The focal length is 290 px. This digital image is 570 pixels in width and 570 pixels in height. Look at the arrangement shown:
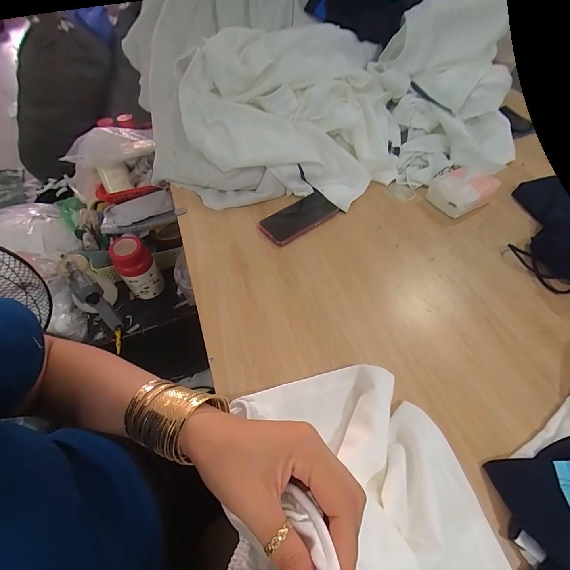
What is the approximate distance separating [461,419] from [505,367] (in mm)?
115

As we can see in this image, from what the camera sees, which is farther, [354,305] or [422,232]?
[422,232]

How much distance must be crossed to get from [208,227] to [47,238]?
0.98m

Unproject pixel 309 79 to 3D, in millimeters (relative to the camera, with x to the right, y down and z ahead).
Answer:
(53, -437, 605)

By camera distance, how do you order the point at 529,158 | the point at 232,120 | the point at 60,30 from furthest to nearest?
1. the point at 60,30
2. the point at 529,158
3. the point at 232,120

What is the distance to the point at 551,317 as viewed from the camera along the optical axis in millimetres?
470

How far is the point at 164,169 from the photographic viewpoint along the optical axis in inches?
26.47

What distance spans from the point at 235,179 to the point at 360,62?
1.299ft

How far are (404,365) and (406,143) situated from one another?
540 millimetres

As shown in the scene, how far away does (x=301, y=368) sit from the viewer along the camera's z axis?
41.3cm

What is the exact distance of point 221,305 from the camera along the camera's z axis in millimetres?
477

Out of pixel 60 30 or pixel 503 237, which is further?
pixel 60 30

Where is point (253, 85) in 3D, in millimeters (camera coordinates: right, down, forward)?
(-62, -397, 566)

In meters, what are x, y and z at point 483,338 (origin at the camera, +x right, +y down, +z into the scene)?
(0.314, 0.084, 0.451)

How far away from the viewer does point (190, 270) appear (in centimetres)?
52.2

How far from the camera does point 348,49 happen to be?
24.49 inches

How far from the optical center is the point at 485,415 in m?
0.38

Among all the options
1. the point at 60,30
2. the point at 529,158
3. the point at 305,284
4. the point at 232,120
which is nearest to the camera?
the point at 305,284

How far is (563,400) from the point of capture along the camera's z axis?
39.0 cm

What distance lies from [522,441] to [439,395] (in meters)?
0.10

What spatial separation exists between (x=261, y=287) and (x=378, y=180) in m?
0.40

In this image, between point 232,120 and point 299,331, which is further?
point 232,120

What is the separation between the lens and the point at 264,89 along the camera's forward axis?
60.0 cm
